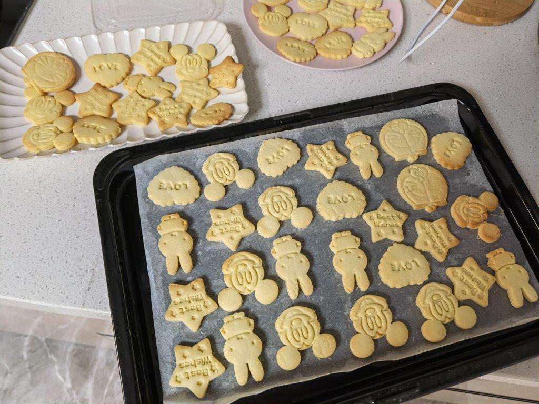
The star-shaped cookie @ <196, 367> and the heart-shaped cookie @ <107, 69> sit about 13 inches from each other.
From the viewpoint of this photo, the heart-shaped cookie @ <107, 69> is 24 inches away.
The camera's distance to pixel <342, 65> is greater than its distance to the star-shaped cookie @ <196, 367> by 6 inches.
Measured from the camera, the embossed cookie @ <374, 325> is 20 inches away.
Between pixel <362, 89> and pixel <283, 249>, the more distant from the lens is pixel <362, 89>.
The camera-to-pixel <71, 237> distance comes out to 21 inches.
